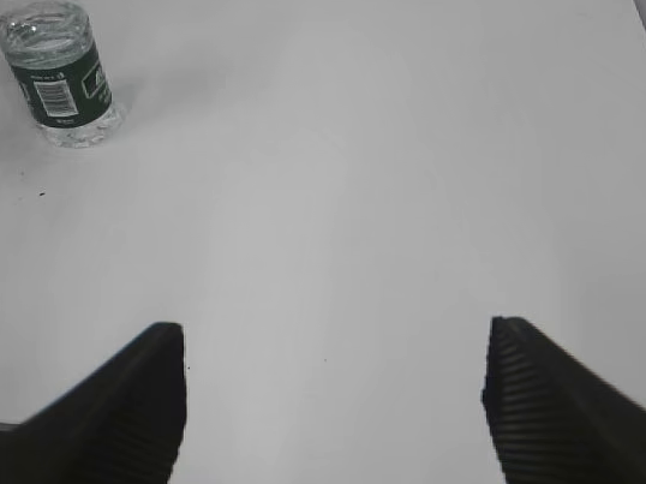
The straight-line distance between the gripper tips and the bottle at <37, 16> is 14.1 inches.
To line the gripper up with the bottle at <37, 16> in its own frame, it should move 7.2 inches to the left and 1.9 inches up.
